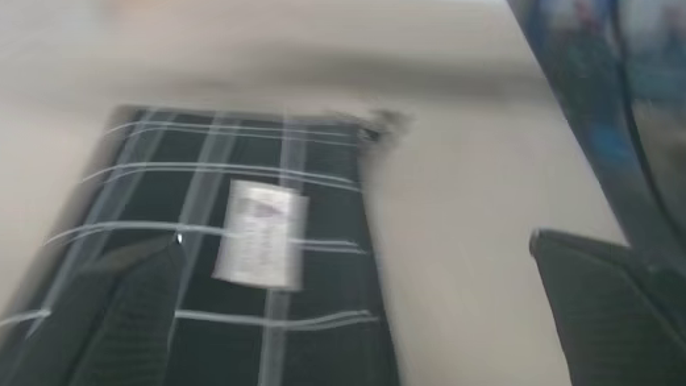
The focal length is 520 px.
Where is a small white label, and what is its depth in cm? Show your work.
Pixel: (266, 215)
Opposite edges: (225, 228), (297, 241)
Span in the image = √((297 − 225)² + (241 − 228)²) = 73 px
Physical span ≈ 3.2 cm
Depth = focal length × physical span / span in the image = 520 × 3.2 / 73 = 22.8 cm
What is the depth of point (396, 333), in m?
0.200
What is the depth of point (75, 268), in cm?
20.9
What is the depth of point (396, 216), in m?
0.258
